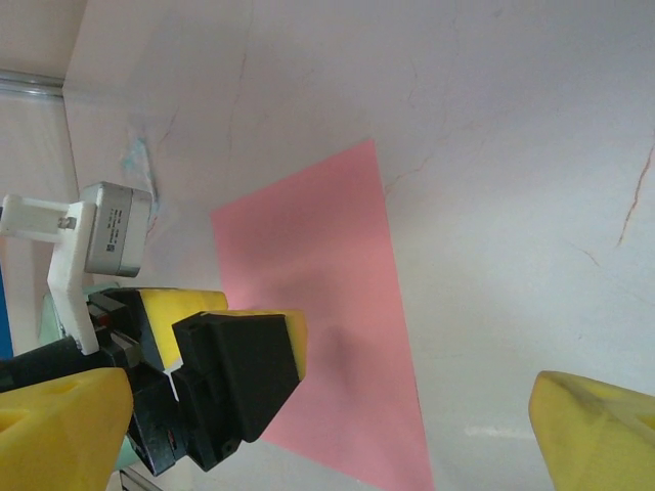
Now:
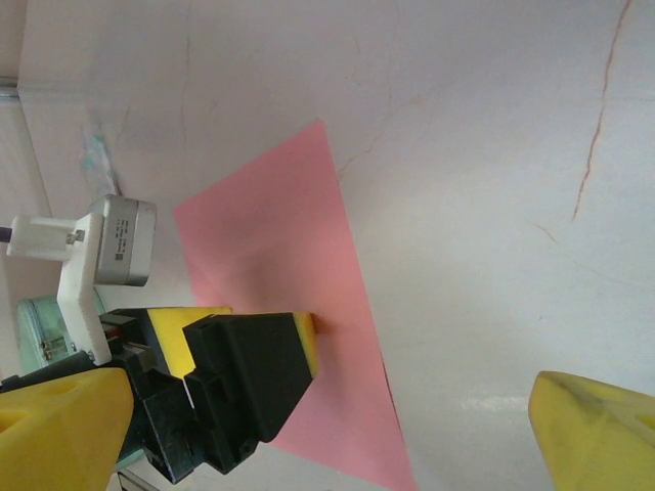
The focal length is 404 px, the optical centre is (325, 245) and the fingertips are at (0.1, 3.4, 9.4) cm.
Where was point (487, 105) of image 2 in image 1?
[540, 135]
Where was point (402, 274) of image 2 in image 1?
[441, 289]
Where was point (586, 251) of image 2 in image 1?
[629, 276]
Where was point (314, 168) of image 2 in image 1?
[361, 183]
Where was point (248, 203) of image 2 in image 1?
[288, 211]
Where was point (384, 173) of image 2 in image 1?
[431, 192]
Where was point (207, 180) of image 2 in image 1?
[248, 187]
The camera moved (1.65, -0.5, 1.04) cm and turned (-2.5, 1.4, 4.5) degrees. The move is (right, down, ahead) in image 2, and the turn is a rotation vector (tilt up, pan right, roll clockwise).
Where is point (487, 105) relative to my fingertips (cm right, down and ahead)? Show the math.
Same point in image 1: (540, 135)
Lens distortion: small
With the camera's turn undone = (540, 135) rotated by (2.5, -1.4, -4.5) degrees = (520, 101)
Disparity in x = 520 - 487 = 33 px
Pixels from centre = 520 - 325 = 195 px
Depth = (focal length · move right - pixels from centre · move ahead) / disparity = (404 · 1.65 - 195 · 1.04) / 33 = (666.6 - 202.8) / 33 = 463.8 / 33 = 14.1 cm
Right of the camera = (x - centre x) · depth / focal length = (487 - 325) · 14.1 / 404 = 5.7 cm
Down from the camera = (y - centre y) · depth / focal length = (105 - 245) · 14.1 / 404 = -4.9 cm
From the fingertips = (right, down, depth) - fingertips = (5.7, -4.9, 14.1) - (0.1, 3.4, 9.4) = (5.6, -8.3, 4.7) cm
Is that point where the fingertips would close? no
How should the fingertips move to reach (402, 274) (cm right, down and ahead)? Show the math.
Same point in image 1: (441, 289)
Lens distortion: small
With the camera's turn undone = (441, 289) rotated by (2.5, -1.4, -4.5) degrees = (432, 262)
Disparity in x = 432 - 402 = 30 px
Pixels from centre = 432 - 325 = 107 px
Depth = (focal length · move right - pixels from centre · move ahead) / disparity = (404 · 1.65 - 107 · 1.04) / 30 = (666.6 - 111.28) / 30 = 555.32 / 30 = 18.5 cm
Right of the camera = (x - centre x) · depth / focal length = (402 - 325) · 18.5 / 404 = 3.5 cm
Down from the camera = (y - centre y) · depth / focal length = (274 - 245) · 18.5 / 404 = 1.3 cm
From the fingertips = (right, down, depth) - fingertips = (3.5, 1.3, 18.5) - (0.1, 3.4, 9.4) = (3.4, -2.1, 9.1) cm
Is that point where the fingertips would close? no
